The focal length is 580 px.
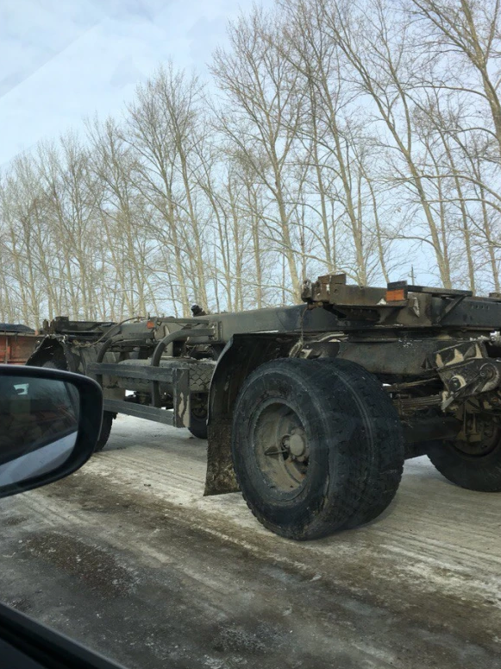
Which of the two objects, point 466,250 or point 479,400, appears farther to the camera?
point 466,250

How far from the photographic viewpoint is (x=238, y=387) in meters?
4.59

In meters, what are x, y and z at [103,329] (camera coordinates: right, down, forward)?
(-2.12, -0.07, 8.28)

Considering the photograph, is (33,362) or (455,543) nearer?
(455,543)

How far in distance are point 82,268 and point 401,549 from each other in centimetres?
3341

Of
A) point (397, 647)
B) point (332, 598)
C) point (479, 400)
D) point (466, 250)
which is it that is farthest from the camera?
point (466, 250)

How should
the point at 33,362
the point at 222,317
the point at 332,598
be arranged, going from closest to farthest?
1. the point at 332,598
2. the point at 222,317
3. the point at 33,362

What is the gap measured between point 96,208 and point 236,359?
1141 inches

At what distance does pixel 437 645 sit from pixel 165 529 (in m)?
2.10

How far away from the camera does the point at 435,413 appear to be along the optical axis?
4742 mm

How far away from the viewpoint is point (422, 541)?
3.73 meters

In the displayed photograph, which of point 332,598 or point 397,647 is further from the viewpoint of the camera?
point 332,598

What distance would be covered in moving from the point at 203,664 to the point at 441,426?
9.01 ft

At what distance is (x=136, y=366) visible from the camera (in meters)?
5.66

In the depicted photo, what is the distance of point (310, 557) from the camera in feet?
11.4

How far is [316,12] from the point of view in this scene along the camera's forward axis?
17.9 meters

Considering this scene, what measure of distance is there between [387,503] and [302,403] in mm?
811

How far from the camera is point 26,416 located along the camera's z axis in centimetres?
178

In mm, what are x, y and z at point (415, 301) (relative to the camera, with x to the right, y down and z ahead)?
(1163, -231, 4090)

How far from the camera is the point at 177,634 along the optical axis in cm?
254

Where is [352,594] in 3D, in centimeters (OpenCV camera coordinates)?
(52, 132, 295)

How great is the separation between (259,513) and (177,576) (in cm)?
87

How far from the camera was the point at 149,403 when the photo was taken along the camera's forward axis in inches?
265
